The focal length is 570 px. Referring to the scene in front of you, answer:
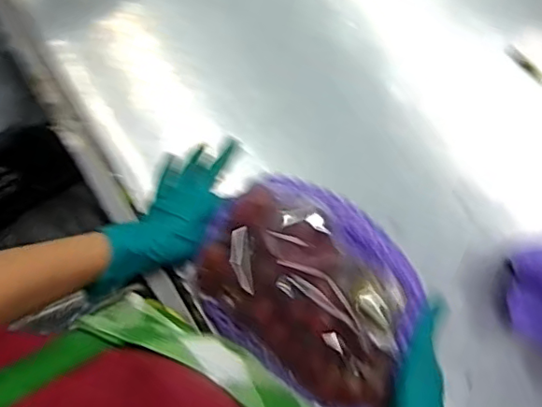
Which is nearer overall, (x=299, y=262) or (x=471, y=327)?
(x=299, y=262)

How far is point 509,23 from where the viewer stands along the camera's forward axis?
68.3 cm

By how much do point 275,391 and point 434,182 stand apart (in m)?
0.401

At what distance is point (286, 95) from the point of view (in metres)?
0.661

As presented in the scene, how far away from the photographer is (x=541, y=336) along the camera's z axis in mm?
571

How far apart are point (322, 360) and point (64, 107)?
14.68 inches

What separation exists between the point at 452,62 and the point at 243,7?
0.258 meters

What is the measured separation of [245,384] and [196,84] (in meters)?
0.432

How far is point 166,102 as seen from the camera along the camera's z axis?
638 mm

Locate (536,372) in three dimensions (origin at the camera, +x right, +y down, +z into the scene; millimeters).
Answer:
(251, 155, 581)

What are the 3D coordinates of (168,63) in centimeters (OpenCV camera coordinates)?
(-12.2, -16.8, 64.9)

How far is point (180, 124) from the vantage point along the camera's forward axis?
633 millimetres

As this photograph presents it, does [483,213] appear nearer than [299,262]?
No

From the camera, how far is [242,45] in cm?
66.4

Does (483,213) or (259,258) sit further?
(483,213)

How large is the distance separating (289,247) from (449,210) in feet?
0.761

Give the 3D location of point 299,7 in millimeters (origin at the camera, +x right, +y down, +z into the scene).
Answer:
(34, -242, 669)

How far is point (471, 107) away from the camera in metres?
0.650

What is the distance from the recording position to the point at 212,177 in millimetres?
605

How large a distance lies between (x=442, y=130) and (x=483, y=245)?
0.134 meters

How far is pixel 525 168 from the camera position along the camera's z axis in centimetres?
63.3
